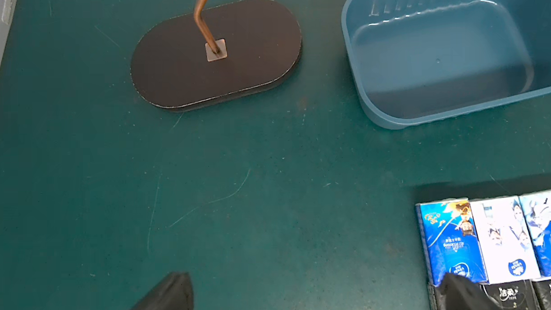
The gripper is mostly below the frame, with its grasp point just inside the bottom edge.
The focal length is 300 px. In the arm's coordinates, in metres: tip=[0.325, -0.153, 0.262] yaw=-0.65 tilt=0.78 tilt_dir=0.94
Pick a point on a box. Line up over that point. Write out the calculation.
Box: pixel (499, 218)
Spot straight below the gripper: (322, 246)
Error right in the picture ≈ 0.178 m
Error up in the picture ≈ 0.025 m
Picture right, in the arm's axes = (cos(yaw), sin(yaw)) = (cos(-0.65), sin(-0.65)) = (0.796, -0.605)
Picture up, in the arm's axes = (-sin(yaw), cos(yaw)) = (0.605, 0.796)
Move = error right × picture right + error up × picture up = 0.178 × (0.796, -0.605) + 0.025 × (0.605, 0.796) = (0.157, -0.088) m
New position = tip + move = (0.325, -0.153) + (0.157, -0.088) = (0.482, -0.241) m
Distance to move = √(0.157² + (-0.088)²) = 0.180 m
Lined up before moving (within 0.02 m)? 0.180 ≥ 0.02, so no
